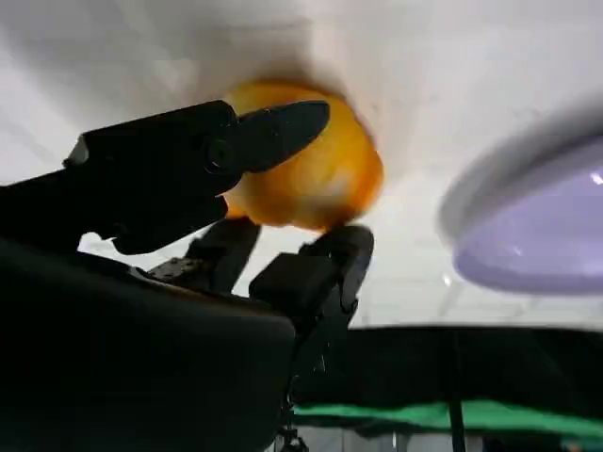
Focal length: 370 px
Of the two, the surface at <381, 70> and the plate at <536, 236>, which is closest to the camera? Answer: the surface at <381, 70>
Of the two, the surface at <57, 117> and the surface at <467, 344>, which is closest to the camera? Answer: the surface at <57, 117>
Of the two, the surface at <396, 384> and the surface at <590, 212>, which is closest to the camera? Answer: the surface at <590, 212>
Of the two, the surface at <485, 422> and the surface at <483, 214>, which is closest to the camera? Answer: the surface at <483, 214>
